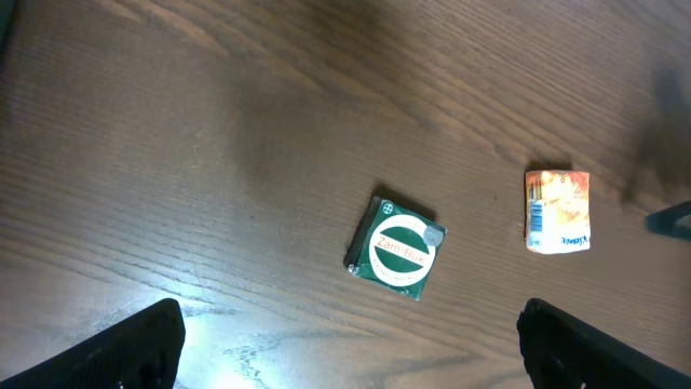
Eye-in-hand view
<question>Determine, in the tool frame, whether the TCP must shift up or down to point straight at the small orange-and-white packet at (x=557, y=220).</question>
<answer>down</answer>
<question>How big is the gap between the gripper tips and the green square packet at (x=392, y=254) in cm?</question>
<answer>17.6 centimetres</answer>
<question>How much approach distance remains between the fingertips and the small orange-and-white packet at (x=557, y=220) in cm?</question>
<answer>20.3 centimetres</answer>
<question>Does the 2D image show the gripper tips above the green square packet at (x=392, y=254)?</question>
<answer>no</answer>
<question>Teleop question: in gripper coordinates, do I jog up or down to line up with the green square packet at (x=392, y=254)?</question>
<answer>down</answer>
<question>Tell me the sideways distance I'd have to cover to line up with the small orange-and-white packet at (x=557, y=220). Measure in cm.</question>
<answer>19.0 centimetres right</answer>
